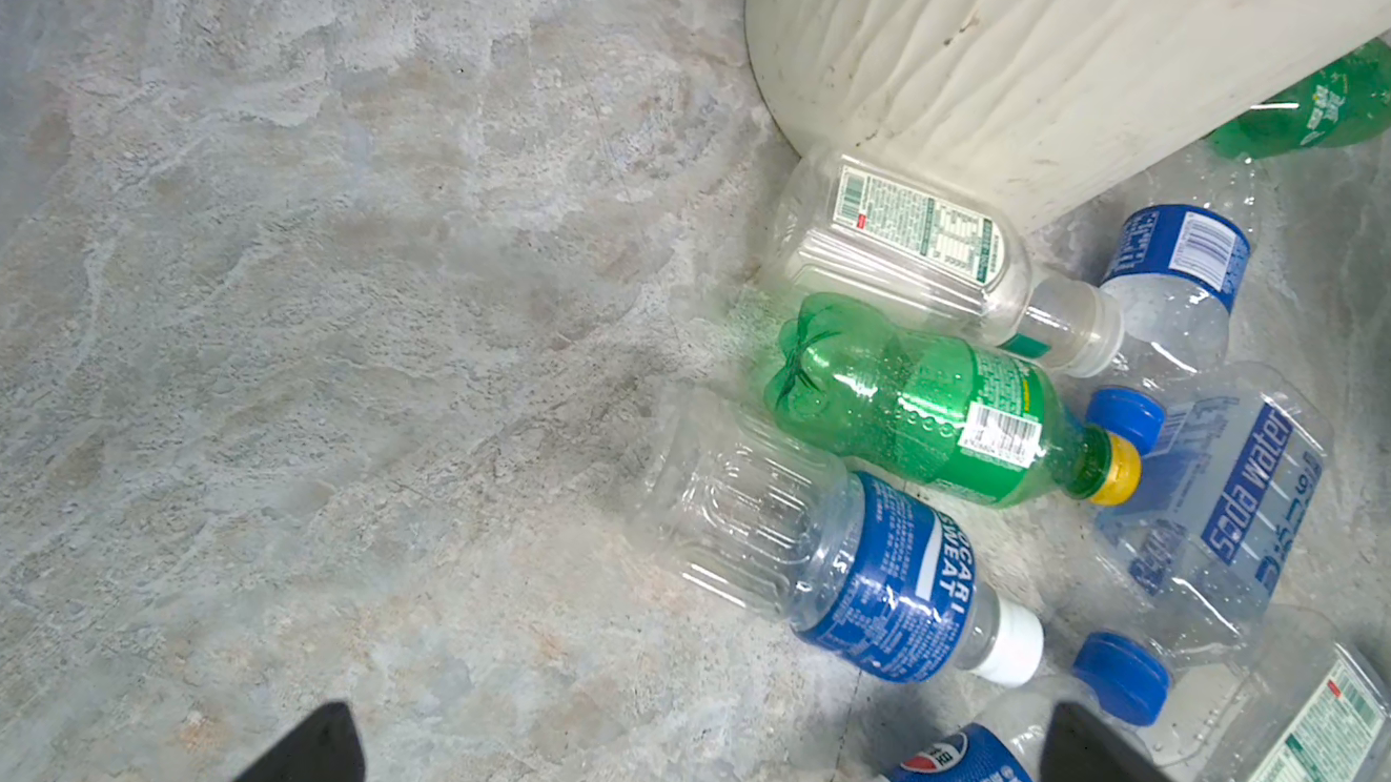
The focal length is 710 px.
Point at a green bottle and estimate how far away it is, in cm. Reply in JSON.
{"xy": [943, 410], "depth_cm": 27.5}
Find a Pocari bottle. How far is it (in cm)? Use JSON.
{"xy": [782, 529], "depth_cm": 24.5}
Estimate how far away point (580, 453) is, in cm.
29.5
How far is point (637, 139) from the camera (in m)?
0.34
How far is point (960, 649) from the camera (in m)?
0.27
